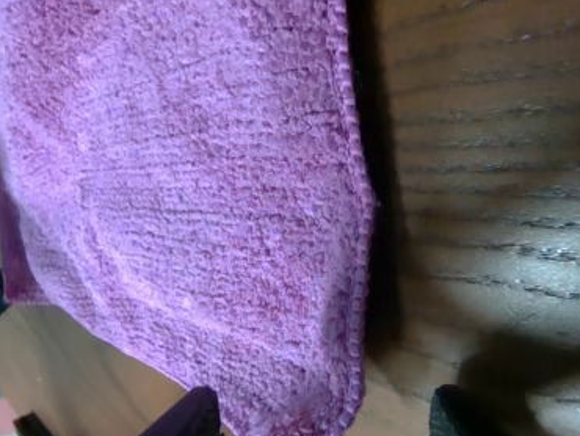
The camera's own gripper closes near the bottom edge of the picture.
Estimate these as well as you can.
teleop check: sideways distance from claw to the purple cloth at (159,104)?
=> Measured sideways from the fingers, the position of the purple cloth is 4.3 cm left.
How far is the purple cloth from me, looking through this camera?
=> Seen from the camera, the purple cloth lies at a depth of 13.6 cm.
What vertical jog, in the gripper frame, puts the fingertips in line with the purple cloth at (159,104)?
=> The TCP, moving up or down in the end effector's frame to center on the purple cloth at (159,104), needs to go 4.7 cm up.
